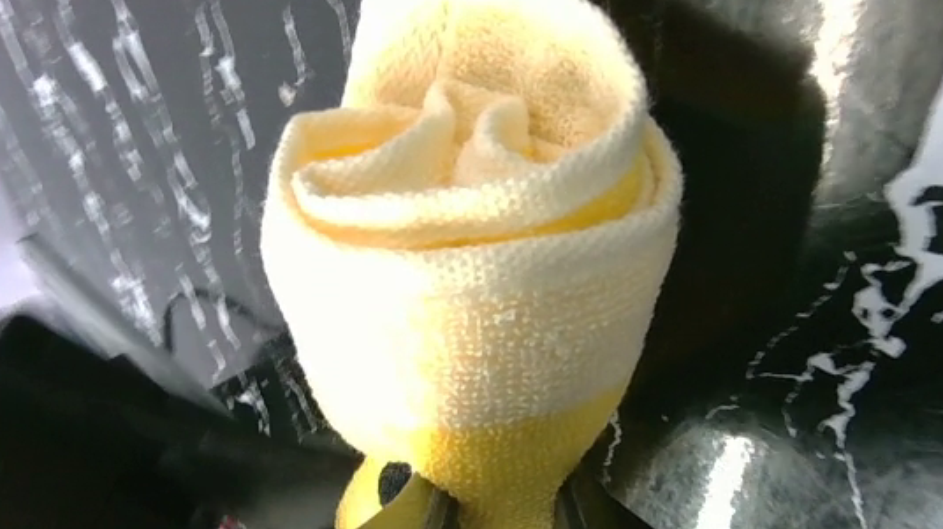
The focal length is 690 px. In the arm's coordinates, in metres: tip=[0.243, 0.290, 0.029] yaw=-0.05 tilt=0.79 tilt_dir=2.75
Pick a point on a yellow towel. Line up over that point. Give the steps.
Yellow towel: pixel (470, 220)
Going straight down, the gripper lands at: (572, 410)
Error right in the picture ≈ 0.021 m, after correcting for the viewing angle (in raw pixels, the point is left of the landing spot)
Error up in the picture ≈ 0.070 m
Picture right, in the arm's axes = (cos(yaw), sin(yaw)) = (cos(-0.05), sin(-0.05)) = (0.999, -0.050)
Picture up, in the arm's axes = (-sin(yaw), cos(yaw)) = (0.050, 0.999)
Move = error right × picture right + error up × picture up = 0.021 × (0.999, -0.050) + 0.070 × (0.050, 0.999) = (0.024, 0.069) m
Goal = tip + move = (0.243, 0.290) + (0.024, 0.069) = (0.267, 0.359) m
Length of the move = √(0.024² + 0.069²) = 0.073 m
Lined up before moving (within 0.02 m)? 0.073 ≥ 0.02, so no
